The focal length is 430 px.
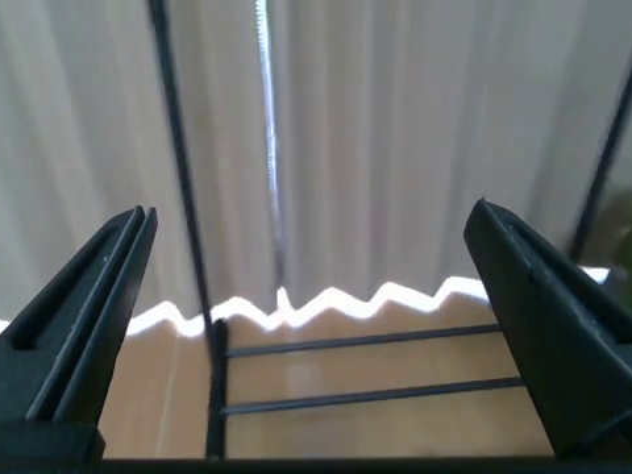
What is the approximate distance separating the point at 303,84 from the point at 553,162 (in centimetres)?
61.4

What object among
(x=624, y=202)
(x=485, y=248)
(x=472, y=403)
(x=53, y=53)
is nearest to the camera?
(x=485, y=248)

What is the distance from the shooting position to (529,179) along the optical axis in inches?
41.76

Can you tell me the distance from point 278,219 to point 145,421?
54.1cm

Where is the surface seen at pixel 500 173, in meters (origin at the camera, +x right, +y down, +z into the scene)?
(0.433, -0.152, 1.049)

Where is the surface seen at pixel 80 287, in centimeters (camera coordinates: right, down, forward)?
(-7.8, 1.7, 13.4)

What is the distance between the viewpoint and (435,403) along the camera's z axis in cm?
93.6

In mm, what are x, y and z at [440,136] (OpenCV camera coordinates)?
(274, -226, 979)

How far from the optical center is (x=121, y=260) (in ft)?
0.50

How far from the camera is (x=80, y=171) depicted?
0.93m

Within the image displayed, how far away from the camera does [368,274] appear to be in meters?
1.14

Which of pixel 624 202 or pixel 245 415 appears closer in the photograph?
pixel 245 415

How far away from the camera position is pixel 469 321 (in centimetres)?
114.5

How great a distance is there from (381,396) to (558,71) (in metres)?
0.79

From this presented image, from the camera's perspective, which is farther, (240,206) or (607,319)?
(240,206)

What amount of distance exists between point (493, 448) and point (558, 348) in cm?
85.5

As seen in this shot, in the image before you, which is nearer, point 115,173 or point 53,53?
point 53,53

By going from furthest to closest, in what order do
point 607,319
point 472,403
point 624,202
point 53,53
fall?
point 624,202 → point 472,403 → point 53,53 → point 607,319

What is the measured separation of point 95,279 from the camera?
5.40 inches

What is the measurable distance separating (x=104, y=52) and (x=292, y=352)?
30.90 inches

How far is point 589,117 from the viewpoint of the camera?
3.261 feet

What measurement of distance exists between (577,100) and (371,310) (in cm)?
67.9

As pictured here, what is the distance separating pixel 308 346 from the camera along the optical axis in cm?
106.1
